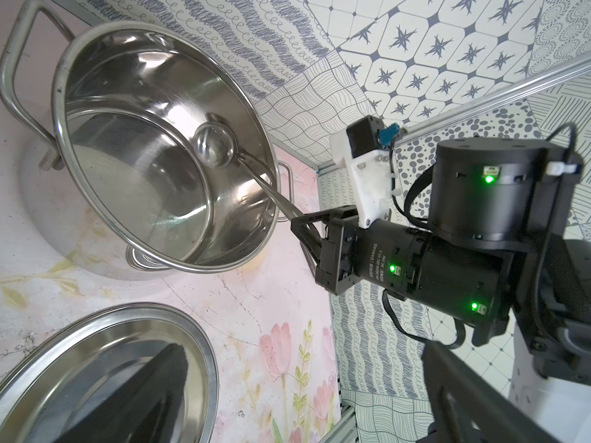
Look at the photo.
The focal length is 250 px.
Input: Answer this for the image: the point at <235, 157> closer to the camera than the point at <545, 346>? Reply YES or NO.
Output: NO
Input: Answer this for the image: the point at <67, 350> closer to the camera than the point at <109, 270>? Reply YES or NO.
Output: YES
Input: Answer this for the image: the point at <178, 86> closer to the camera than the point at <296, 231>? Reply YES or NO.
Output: NO
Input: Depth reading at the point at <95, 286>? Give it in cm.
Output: 32.2 cm
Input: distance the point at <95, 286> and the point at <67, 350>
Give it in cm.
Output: 6.8 cm
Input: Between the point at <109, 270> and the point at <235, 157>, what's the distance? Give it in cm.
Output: 23.6 cm
